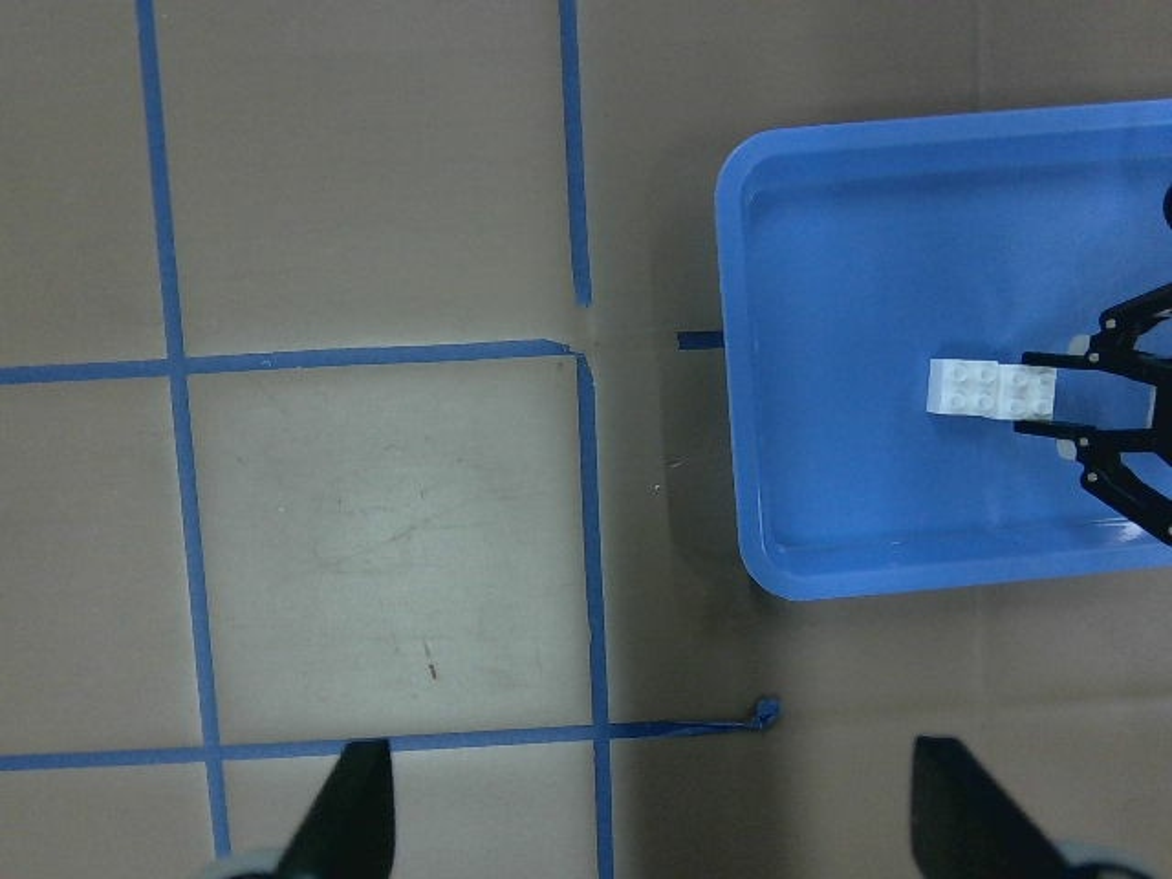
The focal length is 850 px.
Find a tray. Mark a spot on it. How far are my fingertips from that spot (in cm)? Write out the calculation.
Where the fingertips would meet: at (656, 746), depth ≈ 16.0 cm
Tray: at (826, 277), depth ≈ 50.5 cm
Forward = object depth - fingertip depth = 50.5 - 16.0 = 34.5 cm
Right of the fingertips ≈ 12.7 cm
Down from the fingertips ≈ -15.4 cm
Straight-line distance = sqrt(forward^2 + right^2 + down^2) = sqrt(34.5^2 + 12.7^2 + (-15.4)^2) = 39.9 cm
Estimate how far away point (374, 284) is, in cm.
50.0
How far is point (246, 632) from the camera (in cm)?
51.8
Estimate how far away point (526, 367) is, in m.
0.506
